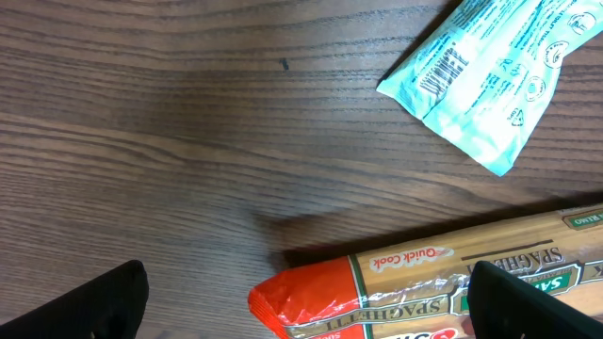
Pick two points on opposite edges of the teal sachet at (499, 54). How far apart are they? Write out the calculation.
Physical size ≈ 6.9 cm
Endpoints: (446, 19), (554, 91)
Size in the image = √((554 - 446)² + (91 - 19)²) = 130 px
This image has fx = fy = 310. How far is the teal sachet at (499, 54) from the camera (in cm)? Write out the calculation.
Depth = focal length × physical size / size in the image = 310 × 6.9 / 130 = 16.5 cm
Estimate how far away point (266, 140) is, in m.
0.20
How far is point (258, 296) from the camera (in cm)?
18.5
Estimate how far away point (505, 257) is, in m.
0.18
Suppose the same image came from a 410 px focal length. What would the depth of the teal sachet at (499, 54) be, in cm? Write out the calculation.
Depth = focal length × physical size / size in the image = 410 × 6.9 / 130 = 21.8 cm
